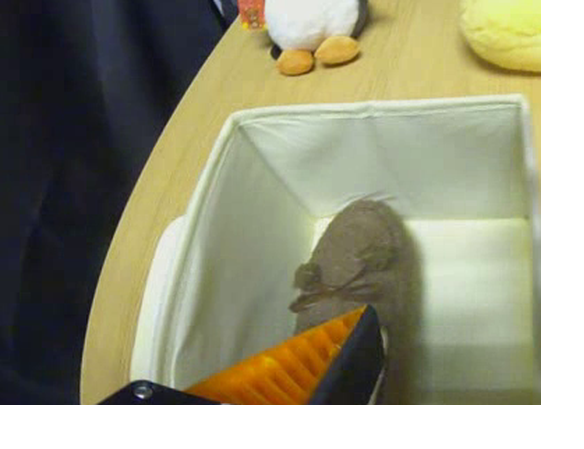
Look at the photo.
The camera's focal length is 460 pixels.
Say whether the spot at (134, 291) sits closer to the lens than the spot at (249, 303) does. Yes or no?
No.
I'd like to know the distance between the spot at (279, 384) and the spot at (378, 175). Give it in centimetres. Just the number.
22.2
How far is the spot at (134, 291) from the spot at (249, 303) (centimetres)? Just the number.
22.2
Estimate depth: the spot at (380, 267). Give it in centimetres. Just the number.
27.8
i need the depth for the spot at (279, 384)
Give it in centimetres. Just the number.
11.6
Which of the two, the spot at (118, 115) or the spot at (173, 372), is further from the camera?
spot at (118, 115)
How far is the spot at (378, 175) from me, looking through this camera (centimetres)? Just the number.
31.0
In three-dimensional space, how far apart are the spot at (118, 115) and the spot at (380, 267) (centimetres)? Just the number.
78.8
